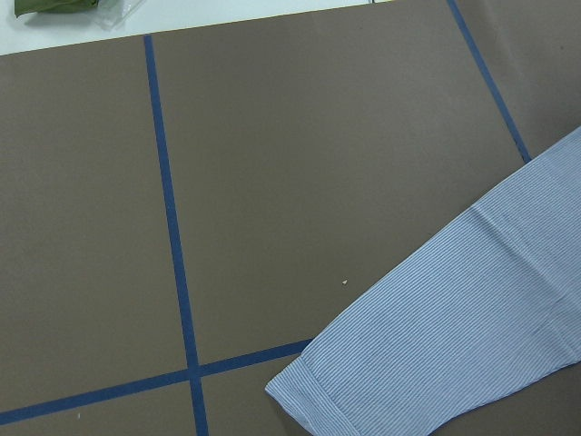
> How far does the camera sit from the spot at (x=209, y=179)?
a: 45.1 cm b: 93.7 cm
a
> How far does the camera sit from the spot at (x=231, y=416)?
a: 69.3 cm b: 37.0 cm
b
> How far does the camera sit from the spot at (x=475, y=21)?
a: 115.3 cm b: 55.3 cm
b
